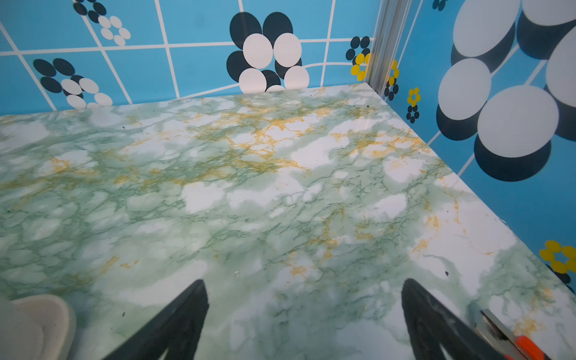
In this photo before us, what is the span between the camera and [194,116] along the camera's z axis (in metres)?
0.326

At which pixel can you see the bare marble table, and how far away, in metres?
(249, 193), 0.228 metres

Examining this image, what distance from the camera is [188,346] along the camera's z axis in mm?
80

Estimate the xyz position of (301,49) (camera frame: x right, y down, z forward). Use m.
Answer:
(-0.005, -0.231, 0.399)

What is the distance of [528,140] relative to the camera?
0.754 feet

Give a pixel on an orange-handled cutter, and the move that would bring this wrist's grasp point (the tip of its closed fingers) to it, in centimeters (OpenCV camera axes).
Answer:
(523,343), offset (14.9, 5.7, 4.1)

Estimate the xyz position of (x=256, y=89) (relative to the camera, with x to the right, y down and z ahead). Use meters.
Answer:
(-0.100, -0.167, 0.425)

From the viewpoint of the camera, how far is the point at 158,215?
206mm

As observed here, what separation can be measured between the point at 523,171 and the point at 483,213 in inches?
3.13

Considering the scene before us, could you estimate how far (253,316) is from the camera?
0.499ft

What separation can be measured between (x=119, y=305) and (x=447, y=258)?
10.80 inches

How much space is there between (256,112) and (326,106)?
0.406 ft

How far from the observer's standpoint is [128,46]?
33.3 cm

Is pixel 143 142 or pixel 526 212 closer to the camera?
pixel 526 212

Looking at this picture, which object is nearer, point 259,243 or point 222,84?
point 259,243

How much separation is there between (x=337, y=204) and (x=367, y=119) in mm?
175

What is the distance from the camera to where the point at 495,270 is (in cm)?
17.9

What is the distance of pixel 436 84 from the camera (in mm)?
334

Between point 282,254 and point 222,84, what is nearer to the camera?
point 282,254
